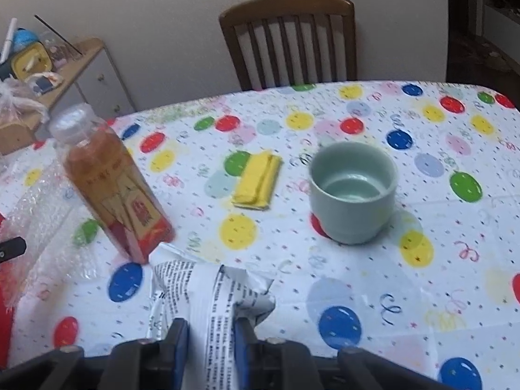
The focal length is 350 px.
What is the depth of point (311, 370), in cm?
7.9
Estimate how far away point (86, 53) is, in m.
1.068
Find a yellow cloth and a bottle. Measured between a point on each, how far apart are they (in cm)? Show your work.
Yellow cloth: pixel (255, 187), depth: about 40.8 cm
Bottle: pixel (96, 160), depth: about 30.5 cm
Difference across the image: about 15.8 cm
Depth difference = 40.8 - 30.5 = 10.3 cm
Distance = sqrt(difference across the image^2 + depth difference^2) = sqrt(15.8^2 + 10.3^2) = 18.9 cm
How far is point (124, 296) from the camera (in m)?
0.385
